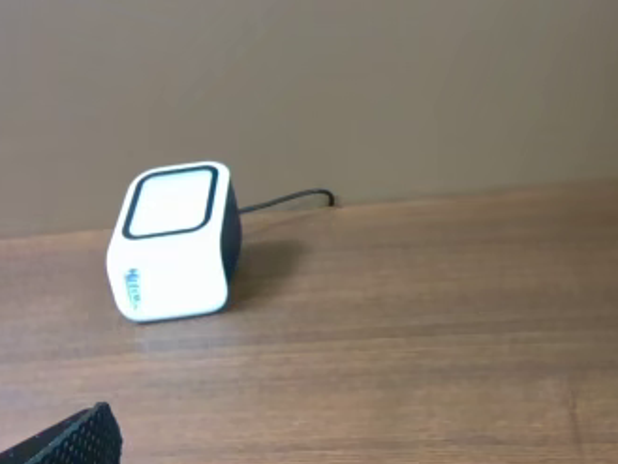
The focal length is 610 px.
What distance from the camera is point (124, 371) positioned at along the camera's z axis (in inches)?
18.29

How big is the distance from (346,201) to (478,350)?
0.288 metres

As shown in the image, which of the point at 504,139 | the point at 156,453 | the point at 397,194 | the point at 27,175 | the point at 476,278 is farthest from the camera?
the point at 27,175

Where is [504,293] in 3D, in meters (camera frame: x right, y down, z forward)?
(0.150, 0.048, 0.451)

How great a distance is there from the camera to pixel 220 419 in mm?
393

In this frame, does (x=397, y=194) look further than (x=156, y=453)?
Yes

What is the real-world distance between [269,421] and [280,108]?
0.335m

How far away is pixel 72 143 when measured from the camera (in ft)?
2.225

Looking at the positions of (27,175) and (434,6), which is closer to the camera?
(434,6)

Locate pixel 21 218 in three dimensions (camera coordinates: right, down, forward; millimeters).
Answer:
(-312, -15, 735)

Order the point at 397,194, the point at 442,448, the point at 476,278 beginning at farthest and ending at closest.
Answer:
the point at 397,194, the point at 476,278, the point at 442,448

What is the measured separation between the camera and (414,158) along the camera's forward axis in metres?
0.618

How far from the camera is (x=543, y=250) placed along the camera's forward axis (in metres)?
0.493

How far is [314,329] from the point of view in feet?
1.510

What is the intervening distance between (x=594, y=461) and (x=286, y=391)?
193 millimetres

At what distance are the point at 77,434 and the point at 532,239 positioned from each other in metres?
0.483

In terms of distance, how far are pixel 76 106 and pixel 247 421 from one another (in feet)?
1.351

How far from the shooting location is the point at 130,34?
0.611 metres

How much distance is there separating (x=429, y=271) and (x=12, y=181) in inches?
18.65

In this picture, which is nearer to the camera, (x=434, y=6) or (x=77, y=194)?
(x=434, y=6)

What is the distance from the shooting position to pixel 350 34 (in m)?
0.571

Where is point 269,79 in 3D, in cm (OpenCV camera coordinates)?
(-3.6, -14.9, 60.6)

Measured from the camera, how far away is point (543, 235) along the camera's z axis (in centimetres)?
51.5
